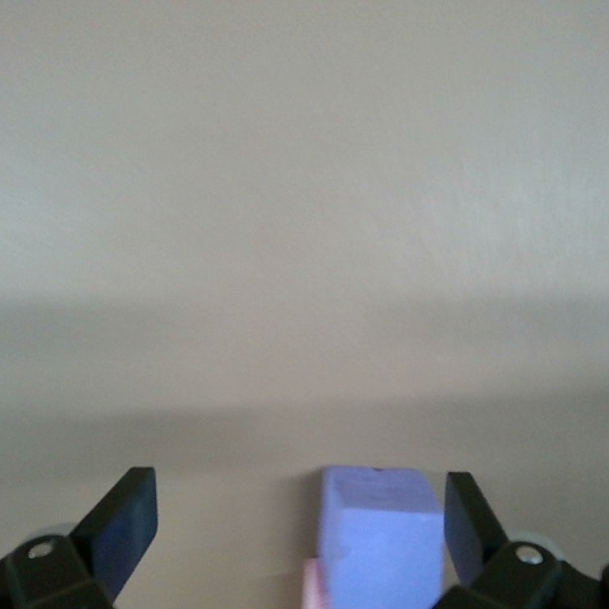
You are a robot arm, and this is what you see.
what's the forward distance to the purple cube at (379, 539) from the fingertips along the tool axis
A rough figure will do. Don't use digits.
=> Eighty millimetres
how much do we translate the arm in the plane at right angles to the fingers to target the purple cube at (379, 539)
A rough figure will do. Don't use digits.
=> Right: thirty-four millimetres, down: sixty-two millimetres
